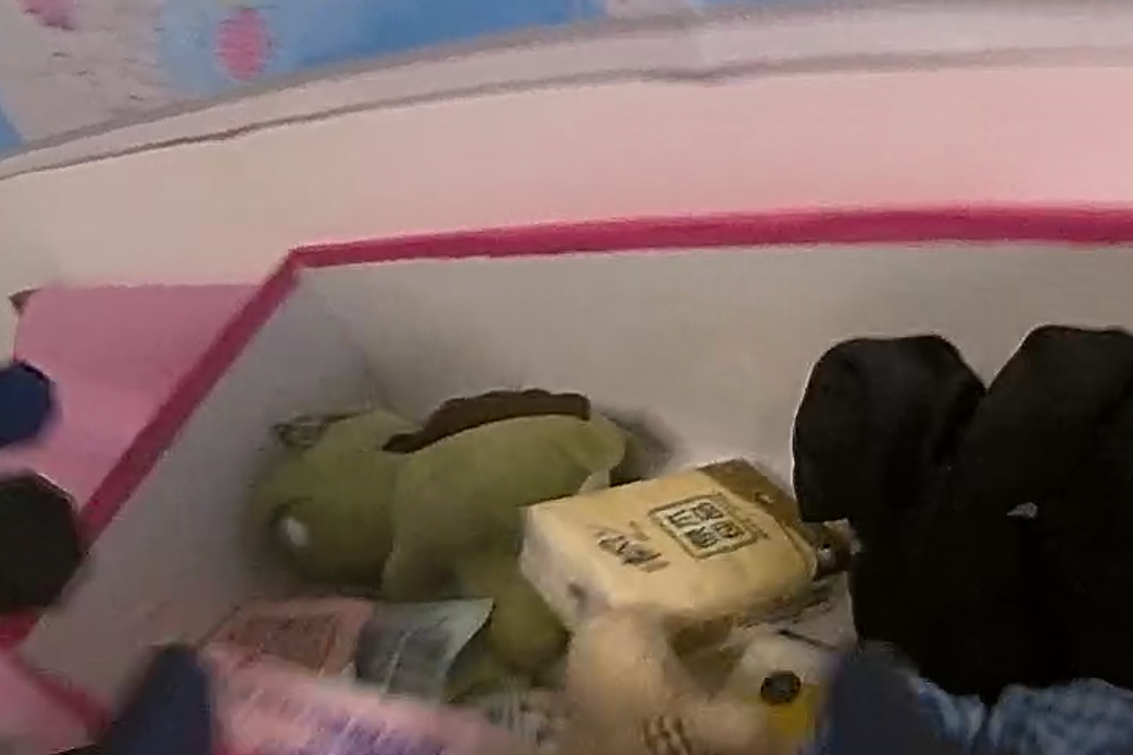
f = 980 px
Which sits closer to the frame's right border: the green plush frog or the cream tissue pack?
the cream tissue pack

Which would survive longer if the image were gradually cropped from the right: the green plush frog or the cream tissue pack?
the green plush frog

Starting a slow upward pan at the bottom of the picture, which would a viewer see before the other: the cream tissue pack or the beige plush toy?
the beige plush toy

